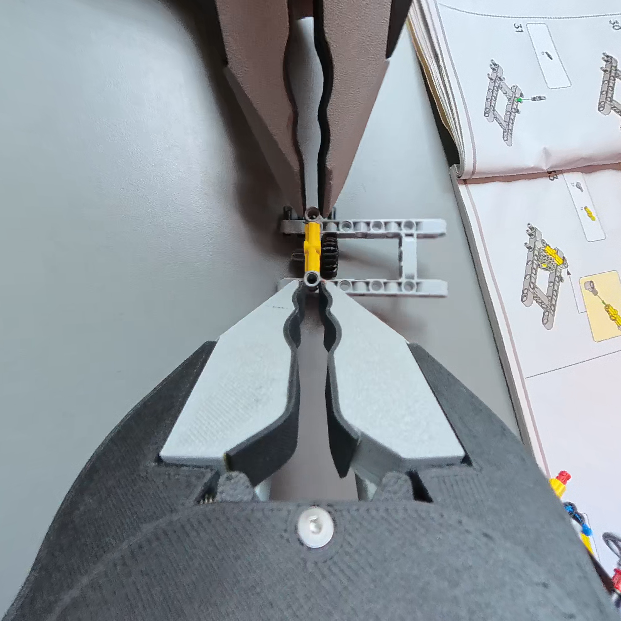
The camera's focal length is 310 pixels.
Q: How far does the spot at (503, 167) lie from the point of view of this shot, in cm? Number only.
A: 19.2
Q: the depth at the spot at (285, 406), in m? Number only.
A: 0.075
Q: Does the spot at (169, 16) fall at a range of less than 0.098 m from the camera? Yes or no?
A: no
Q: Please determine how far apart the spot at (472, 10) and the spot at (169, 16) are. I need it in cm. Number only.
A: 19.7
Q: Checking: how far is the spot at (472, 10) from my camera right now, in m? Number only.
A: 0.213
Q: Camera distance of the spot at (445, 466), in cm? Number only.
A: 6.3
